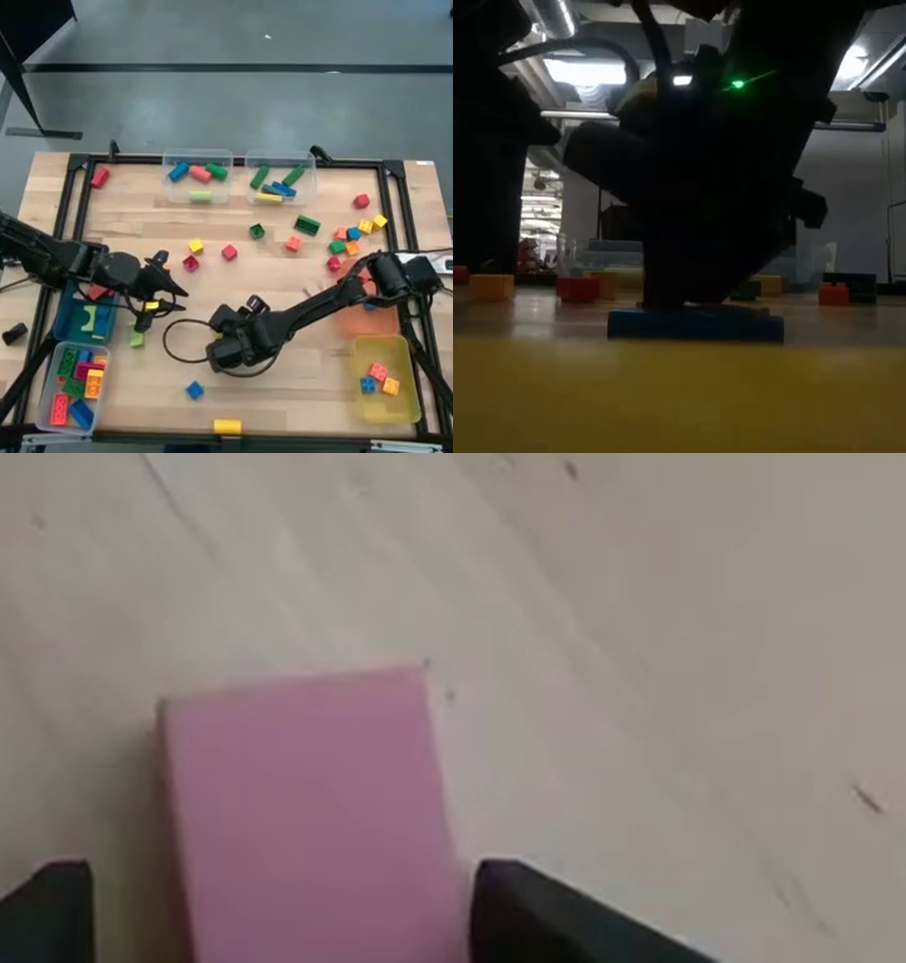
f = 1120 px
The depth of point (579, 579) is one hundred twenty-five millimetres.
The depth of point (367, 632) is one hundred seventeen millimetres.
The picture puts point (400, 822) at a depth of one hundred one millimetres.
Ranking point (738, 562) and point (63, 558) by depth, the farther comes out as point (738, 562).
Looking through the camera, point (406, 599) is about one hundred nineteen millimetres away.
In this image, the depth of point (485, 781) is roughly one hundred eighteen millimetres.
